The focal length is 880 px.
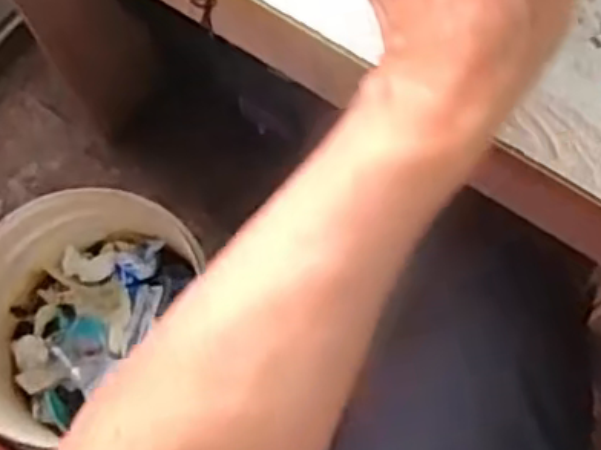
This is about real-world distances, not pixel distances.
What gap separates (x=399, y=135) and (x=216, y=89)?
2.553 feet

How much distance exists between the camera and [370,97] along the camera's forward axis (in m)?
0.360

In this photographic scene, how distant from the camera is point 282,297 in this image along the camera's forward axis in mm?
336

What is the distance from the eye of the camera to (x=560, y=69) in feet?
1.335

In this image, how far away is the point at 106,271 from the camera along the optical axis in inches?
42.23

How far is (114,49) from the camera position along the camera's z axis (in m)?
0.993

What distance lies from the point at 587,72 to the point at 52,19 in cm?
65.7

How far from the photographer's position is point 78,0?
911 mm

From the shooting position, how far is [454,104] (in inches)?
13.24

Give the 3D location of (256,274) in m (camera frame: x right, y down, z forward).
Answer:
(-0.016, 0.018, 0.346)

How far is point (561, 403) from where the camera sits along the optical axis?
1.903ft

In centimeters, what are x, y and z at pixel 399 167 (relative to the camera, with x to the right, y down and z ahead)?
(3.8, -2.2, 33.8)

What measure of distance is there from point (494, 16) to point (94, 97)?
78.1cm

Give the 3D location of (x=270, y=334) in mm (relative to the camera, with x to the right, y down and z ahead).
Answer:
(-11, 39, 333)

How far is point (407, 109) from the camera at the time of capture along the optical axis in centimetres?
34.2
